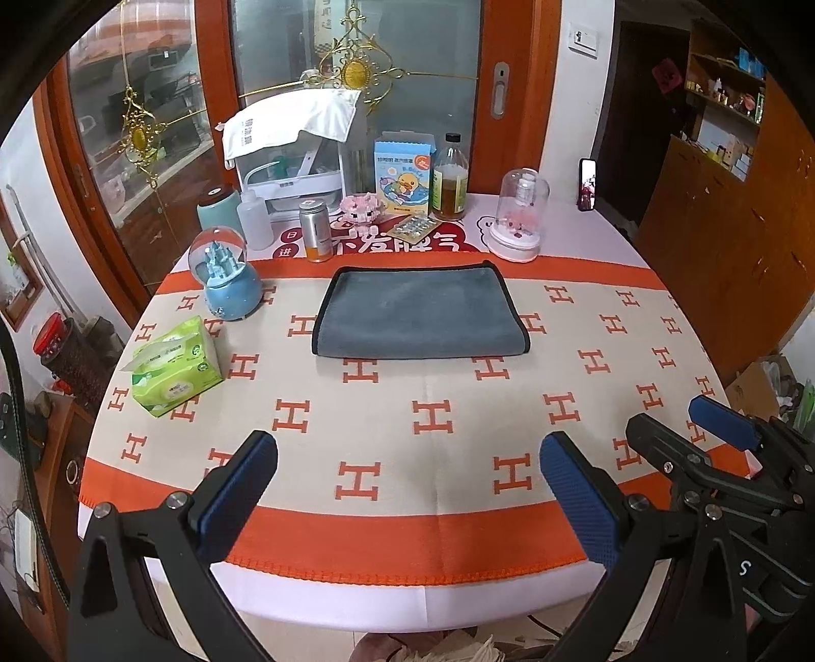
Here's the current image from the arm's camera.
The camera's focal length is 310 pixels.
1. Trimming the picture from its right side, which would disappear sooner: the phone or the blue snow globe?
the phone
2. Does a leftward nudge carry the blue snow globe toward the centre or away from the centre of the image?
away from the centre
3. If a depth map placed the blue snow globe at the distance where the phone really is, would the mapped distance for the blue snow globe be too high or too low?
too high
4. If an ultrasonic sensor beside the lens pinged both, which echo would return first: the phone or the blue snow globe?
the blue snow globe
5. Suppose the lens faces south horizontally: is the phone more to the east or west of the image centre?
west
